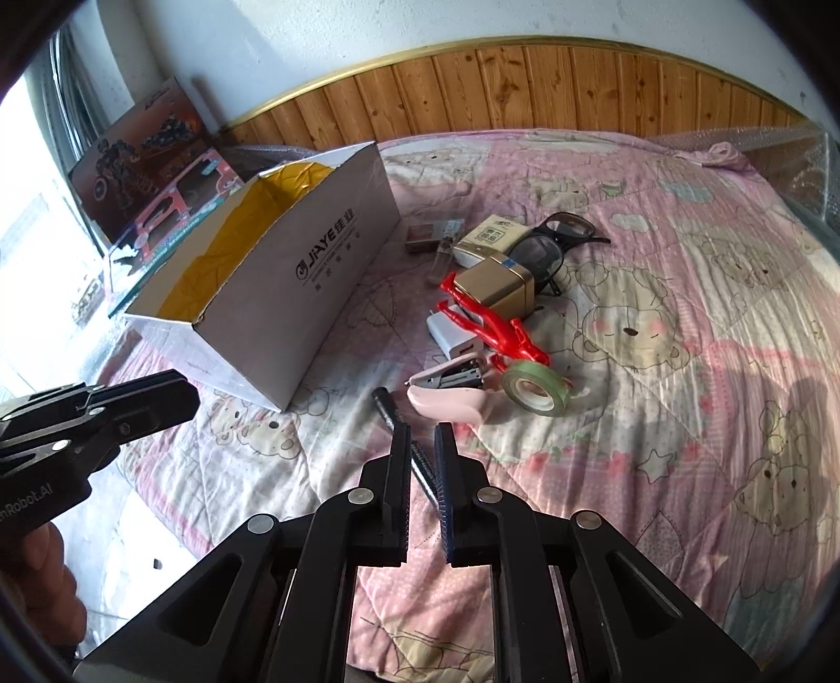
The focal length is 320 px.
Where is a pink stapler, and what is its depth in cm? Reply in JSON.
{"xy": [444, 392], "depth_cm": 22.2}
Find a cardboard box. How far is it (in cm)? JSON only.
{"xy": [252, 344], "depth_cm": 23.2}
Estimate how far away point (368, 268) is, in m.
0.373
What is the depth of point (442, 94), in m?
0.528
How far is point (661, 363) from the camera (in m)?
0.205
